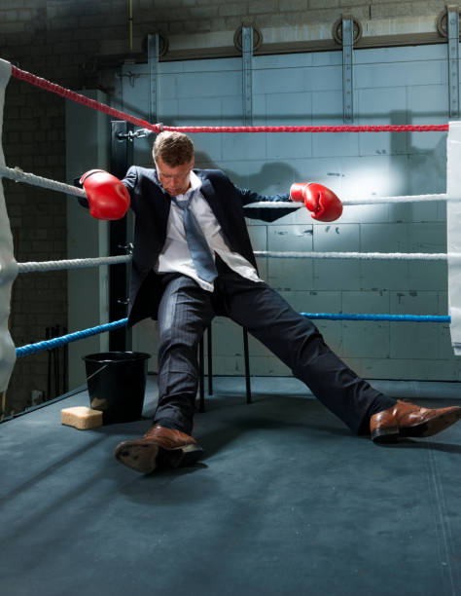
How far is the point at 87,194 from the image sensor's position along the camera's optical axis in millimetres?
1766

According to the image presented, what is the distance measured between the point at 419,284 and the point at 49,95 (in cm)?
304

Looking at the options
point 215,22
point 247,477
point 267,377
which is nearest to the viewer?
point 247,477

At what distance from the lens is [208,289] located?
2117mm

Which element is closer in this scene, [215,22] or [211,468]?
[211,468]

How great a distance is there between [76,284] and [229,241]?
217cm

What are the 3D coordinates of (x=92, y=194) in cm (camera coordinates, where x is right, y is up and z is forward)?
(-41, 31, 175)

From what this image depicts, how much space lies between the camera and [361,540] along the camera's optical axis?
48.2 inches

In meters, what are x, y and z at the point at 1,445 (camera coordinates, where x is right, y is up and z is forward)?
(-0.76, -0.49, 1.96)

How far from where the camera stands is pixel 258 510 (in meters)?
1.39

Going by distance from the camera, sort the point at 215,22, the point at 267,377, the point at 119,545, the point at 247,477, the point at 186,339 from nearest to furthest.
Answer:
the point at 119,545 < the point at 247,477 < the point at 186,339 < the point at 267,377 < the point at 215,22

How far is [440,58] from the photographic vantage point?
3.64m

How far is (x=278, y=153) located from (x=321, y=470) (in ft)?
8.52

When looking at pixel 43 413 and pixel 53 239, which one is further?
pixel 53 239

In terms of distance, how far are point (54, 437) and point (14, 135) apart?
322cm

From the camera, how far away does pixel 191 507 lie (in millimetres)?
1408

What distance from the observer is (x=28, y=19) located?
443 cm

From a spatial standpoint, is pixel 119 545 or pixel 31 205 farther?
pixel 31 205

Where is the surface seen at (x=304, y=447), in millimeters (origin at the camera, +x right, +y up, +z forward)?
(241, -484, 1923)

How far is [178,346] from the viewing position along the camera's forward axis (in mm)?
1910

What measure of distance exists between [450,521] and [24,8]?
15.0ft

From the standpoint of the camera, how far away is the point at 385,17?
3783 mm

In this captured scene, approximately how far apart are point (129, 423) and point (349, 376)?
857 mm
